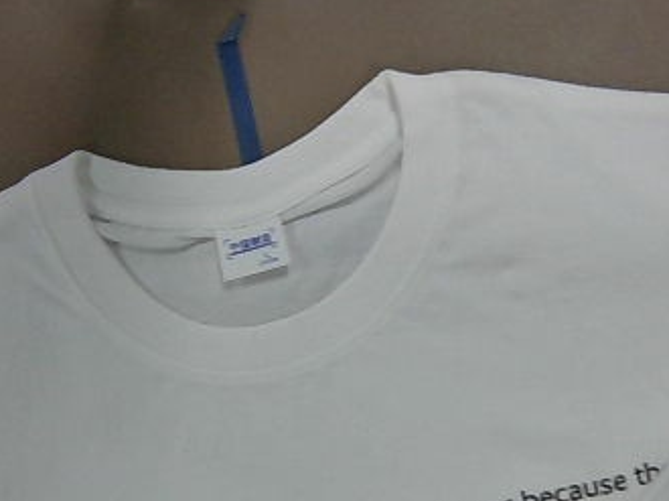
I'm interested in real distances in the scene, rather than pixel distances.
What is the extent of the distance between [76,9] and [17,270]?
126 millimetres

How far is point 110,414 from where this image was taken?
419 millimetres

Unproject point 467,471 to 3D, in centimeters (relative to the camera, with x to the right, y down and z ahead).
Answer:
(5.7, 9.6, 39.9)

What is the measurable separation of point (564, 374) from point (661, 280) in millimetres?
60

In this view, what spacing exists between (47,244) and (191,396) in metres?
0.096

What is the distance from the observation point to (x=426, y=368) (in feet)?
1.342

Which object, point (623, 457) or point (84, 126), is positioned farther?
point (84, 126)

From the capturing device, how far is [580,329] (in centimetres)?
40.6

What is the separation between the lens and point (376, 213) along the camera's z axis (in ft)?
1.390

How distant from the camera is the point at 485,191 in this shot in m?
0.421

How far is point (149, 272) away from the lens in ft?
1.406

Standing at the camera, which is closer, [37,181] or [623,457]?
[623,457]

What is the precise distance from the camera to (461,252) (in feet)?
1.367

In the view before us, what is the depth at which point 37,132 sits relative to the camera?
1.463ft

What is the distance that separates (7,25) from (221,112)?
11.1 cm

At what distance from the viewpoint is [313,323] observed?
418mm

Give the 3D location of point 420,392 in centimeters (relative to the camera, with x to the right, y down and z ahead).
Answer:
(3.8, 6.2, 40.7)

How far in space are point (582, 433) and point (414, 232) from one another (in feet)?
0.378

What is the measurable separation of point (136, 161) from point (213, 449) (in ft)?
0.447

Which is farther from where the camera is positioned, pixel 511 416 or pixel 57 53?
pixel 57 53

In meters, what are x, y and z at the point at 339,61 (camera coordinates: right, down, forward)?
(0.003, -0.087, 0.438)
